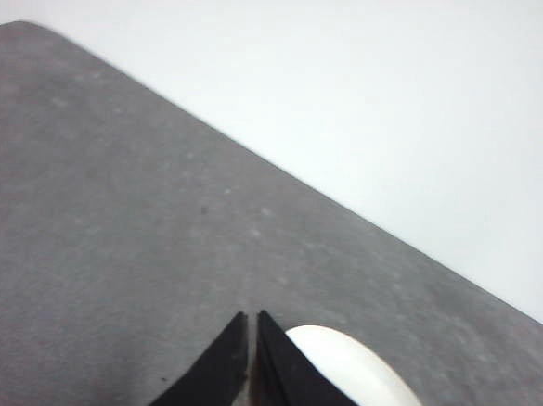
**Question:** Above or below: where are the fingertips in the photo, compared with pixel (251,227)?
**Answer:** below

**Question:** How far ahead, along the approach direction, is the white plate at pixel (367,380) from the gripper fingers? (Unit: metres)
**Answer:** 0.245 metres

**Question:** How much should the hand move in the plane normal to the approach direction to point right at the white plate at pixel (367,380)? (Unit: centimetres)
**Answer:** right by 11.6 centimetres, down by 23.2 centimetres

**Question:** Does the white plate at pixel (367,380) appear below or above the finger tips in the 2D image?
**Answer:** below

